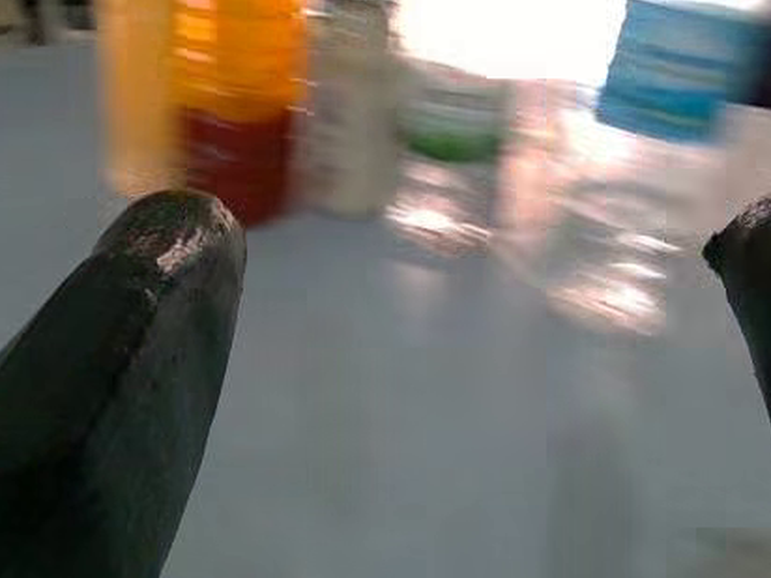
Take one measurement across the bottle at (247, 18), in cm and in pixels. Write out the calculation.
Physical size ~ 6.2 cm
Endpoints: (174, 18), (302, 18)
Apparent size = 302 - 174 = 128 px
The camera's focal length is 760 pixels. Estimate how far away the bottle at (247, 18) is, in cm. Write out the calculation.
Depth = focal length * physical size / apparent size = 760 * 6.2 / 128 = 36.8 cm
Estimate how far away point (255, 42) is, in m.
0.373
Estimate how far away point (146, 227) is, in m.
0.082
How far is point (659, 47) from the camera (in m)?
0.300
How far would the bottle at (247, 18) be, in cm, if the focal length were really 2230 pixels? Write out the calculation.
Depth = focal length * physical size / apparent size = 2230 * 6.2 / 128 = 108.0 cm
